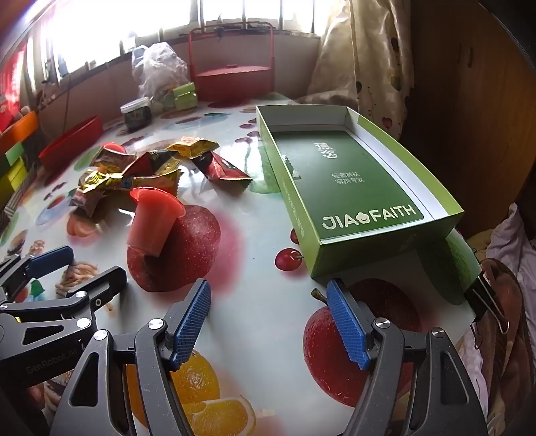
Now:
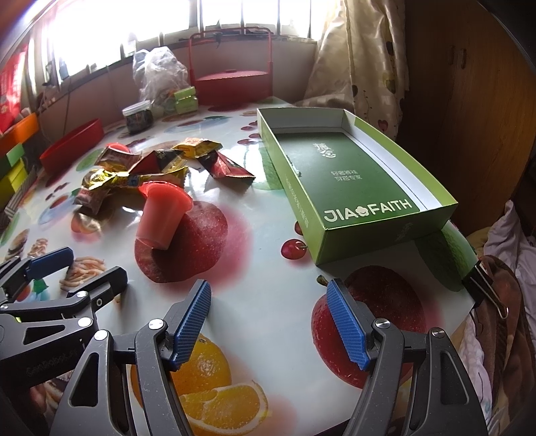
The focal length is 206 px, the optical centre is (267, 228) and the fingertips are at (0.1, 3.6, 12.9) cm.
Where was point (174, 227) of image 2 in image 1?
[165, 234]
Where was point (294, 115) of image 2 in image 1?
[295, 113]
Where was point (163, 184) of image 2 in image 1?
[153, 191]
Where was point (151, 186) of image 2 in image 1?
[141, 191]
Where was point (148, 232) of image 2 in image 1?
[139, 239]
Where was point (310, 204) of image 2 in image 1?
[306, 214]
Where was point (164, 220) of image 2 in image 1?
[155, 227]
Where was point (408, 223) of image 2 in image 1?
[413, 234]
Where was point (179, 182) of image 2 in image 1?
[172, 185]
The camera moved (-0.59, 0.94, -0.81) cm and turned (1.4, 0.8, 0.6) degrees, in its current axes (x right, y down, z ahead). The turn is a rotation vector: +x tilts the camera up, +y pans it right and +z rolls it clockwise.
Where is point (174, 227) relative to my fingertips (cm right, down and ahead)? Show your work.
Same point in image 1: (165, 234)
Lens distortion: too large to triangulate
Estimated depth ≈ 14.6 cm
Right of the camera ≈ -7.1 cm
Down from the camera ≈ 0.0 cm
From the fingertips = (right, down, depth) - fingertips = (-7.1, 0.0, 14.6) - (0.1, 3.6, 12.9) = (-7.2, -3.6, 1.7) cm
Between the fingers? no
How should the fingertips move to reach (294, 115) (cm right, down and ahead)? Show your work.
Same point in image 1: (295, 113)
Lens distortion: too large to triangulate
Estimated depth ≈ 28.4 cm
Right of the camera ≈ 4.3 cm
Down from the camera ≈ -17.4 cm
From the fingertips = (right, down, depth) - fingertips = (4.3, -17.4, 28.4) - (0.1, 3.6, 12.9) = (4.2, -21.0, 15.5) cm
Between the fingers? no
